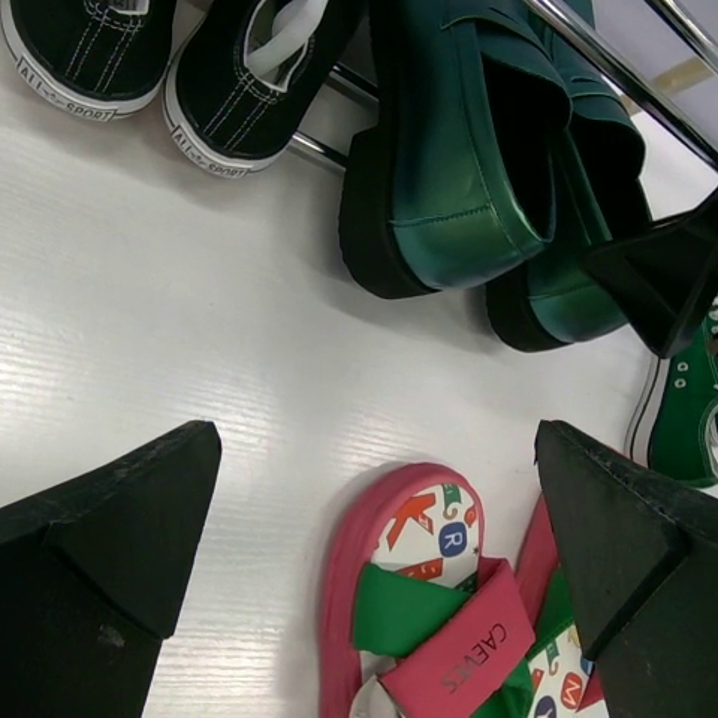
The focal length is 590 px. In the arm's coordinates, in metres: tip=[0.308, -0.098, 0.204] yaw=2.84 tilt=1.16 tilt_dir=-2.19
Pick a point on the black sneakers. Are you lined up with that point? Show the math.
Black sneakers: pixel (156, 60)
Where the gripper would land if it went straight down: (173, 450)
Error right in the picture: about -0.037 m
Error up in the picture: about 0.166 m
Picture right, in the arm's axes = (cos(yaw), sin(yaw)) = (cos(2.84), sin(2.84)) = (-0.955, 0.297)
Picture up, in the arm's axes = (-sin(yaw), cos(yaw)) = (-0.297, -0.955)
Move = error right * picture right + error up * picture up = -0.037 * (-0.955, 0.297) + 0.166 * (-0.297, -0.955) = (-0.014, -0.170) m
Goal = tip + move = (0.308, -0.098) + (-0.014, -0.170) = (0.294, -0.268) m
Distance to move = sqrt((-0.014)^2 + (-0.170)^2) = 0.171 m
Lined up (within 0.02 m)? 0.171 >= 0.02, so no
